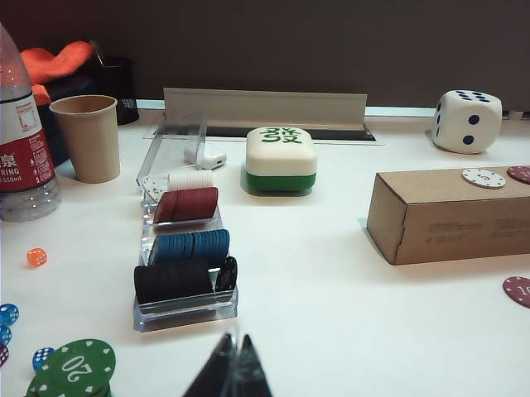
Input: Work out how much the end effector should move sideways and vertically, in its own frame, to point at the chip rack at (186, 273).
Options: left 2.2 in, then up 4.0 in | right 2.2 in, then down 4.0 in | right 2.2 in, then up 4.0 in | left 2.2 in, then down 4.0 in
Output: left 2.2 in, then down 4.0 in
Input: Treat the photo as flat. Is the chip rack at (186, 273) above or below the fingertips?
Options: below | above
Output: above
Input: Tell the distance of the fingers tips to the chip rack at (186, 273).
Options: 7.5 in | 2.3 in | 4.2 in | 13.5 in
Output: 7.5 in
